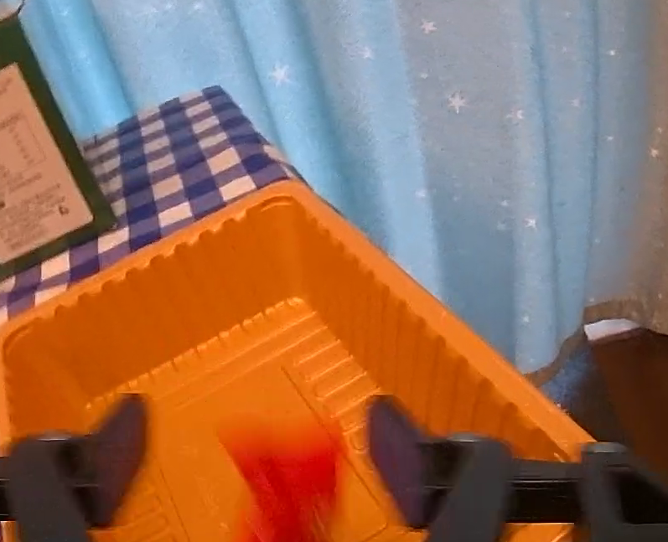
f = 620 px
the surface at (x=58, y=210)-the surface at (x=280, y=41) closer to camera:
surface at (x=58, y=210)
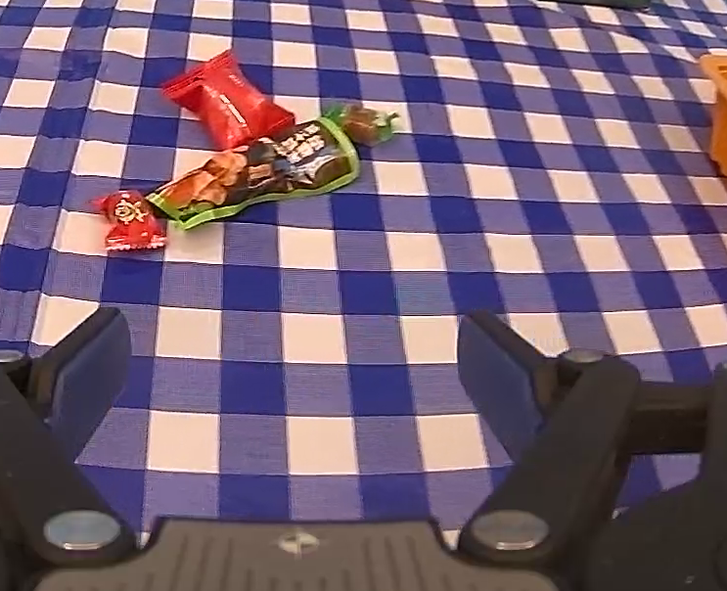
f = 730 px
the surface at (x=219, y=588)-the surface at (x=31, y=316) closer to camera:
surface at (x=219, y=588)
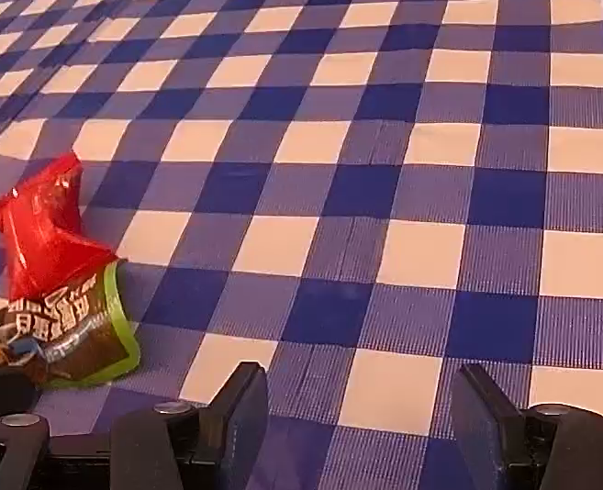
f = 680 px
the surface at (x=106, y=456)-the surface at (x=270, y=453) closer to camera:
surface at (x=106, y=456)
